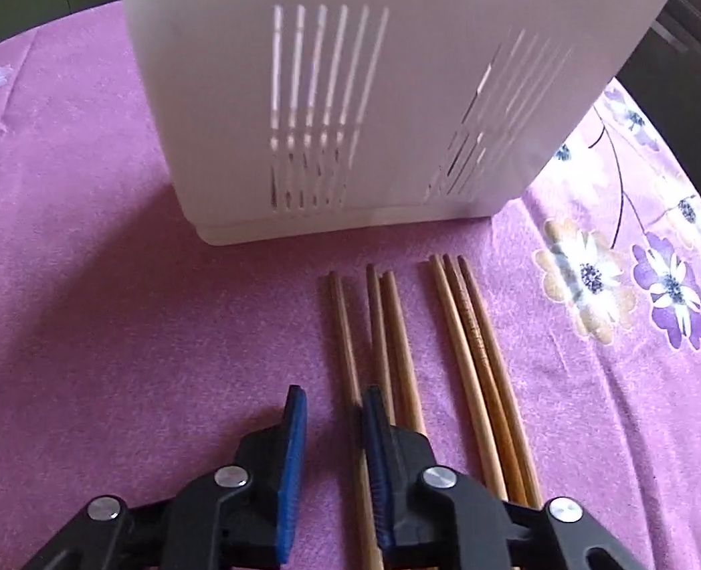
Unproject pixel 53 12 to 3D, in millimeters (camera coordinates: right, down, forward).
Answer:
(-1052, -1006, 941)

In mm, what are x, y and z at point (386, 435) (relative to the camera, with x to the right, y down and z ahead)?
(9, 36, 94)

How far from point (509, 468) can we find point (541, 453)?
0.053ft

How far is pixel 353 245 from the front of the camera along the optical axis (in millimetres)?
158

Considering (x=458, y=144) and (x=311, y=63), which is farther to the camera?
(x=458, y=144)

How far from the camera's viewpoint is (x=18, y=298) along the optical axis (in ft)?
0.412

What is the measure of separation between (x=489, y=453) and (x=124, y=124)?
0.706ft

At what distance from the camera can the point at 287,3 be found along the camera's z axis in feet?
0.217

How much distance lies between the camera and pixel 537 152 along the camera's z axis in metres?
0.132

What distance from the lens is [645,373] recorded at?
0.157 meters

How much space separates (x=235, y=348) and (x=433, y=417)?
7.2cm

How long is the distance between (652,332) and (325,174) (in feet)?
0.582

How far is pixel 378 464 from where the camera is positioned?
0.086 meters

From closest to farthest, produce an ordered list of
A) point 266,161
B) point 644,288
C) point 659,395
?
point 266,161 → point 659,395 → point 644,288

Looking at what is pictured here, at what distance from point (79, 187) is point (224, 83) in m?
0.115

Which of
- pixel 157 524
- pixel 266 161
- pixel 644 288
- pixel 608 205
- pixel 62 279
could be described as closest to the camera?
pixel 157 524

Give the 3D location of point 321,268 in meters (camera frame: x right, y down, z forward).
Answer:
(-0.011, -0.006, 0.152)

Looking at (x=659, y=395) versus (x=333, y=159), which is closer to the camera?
(x=333, y=159)

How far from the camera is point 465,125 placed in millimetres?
112

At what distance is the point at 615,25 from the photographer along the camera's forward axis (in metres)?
0.077

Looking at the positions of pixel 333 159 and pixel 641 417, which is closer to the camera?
pixel 333 159

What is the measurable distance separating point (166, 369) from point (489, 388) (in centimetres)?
11.4

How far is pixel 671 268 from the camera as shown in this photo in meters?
0.191
